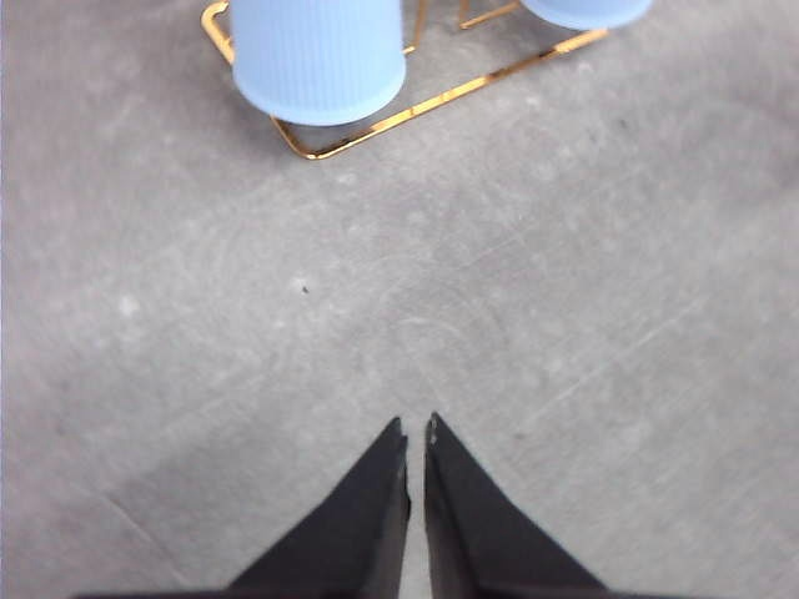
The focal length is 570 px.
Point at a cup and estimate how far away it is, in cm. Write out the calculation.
Location: (317, 61)
Edge pixels: (234, 63), (405, 63)
Span in pixels = 405 - 234 = 171 px
Real span ≈ 8.1 cm
Distance = focal length · real span / span in pixels = 570 · 8.1 / 171 = 27.0 cm
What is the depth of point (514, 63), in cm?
35.8
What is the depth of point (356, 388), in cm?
25.9
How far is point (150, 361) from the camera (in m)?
0.26
